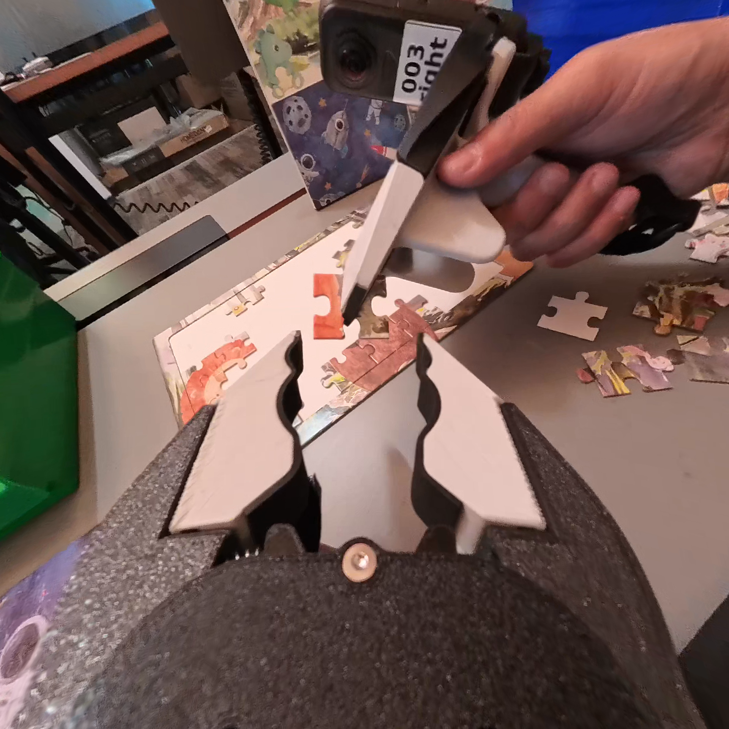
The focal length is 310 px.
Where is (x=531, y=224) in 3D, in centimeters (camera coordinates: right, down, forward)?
(8.4, -7.1, 15.5)

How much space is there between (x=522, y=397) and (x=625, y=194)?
0.366 ft

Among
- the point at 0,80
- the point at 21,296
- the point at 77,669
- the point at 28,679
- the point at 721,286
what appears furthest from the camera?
the point at 0,80

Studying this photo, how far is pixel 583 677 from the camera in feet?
0.132

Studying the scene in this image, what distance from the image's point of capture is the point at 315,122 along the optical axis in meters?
0.339

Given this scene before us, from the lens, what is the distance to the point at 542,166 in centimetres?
14.5

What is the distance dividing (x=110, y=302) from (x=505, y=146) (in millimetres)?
466

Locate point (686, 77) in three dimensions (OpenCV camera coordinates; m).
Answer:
(0.127, -0.113, 0.120)

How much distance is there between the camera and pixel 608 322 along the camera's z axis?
0.201 metres

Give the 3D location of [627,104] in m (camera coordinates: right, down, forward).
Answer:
(0.108, -0.107, 0.126)

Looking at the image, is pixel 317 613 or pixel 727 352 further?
pixel 727 352

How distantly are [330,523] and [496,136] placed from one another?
204mm

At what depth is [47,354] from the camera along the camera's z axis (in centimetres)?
29.2

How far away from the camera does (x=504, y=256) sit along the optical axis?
0.848ft

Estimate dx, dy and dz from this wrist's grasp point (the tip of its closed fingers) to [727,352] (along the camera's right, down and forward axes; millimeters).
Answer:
(203, 8, 18)

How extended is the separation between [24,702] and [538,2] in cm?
75.1

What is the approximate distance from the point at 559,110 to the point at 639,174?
0.065 metres

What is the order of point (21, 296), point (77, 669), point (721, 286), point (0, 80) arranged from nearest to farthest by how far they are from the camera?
point (77, 669) < point (721, 286) < point (21, 296) < point (0, 80)

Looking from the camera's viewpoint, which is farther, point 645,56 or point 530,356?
point 530,356

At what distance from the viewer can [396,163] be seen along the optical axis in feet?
0.405

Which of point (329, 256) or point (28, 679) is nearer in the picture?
point (28, 679)

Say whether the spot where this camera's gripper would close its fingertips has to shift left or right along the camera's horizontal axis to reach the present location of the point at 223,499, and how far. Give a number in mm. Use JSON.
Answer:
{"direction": "left", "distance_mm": 30}

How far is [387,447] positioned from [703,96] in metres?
0.213

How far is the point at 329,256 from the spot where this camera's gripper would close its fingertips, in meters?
0.203

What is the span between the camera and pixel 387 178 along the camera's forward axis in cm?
12.7

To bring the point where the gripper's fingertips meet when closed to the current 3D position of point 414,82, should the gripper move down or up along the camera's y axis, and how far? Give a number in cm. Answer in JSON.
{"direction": "up", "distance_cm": 15.4}

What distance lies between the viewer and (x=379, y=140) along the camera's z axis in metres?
0.371
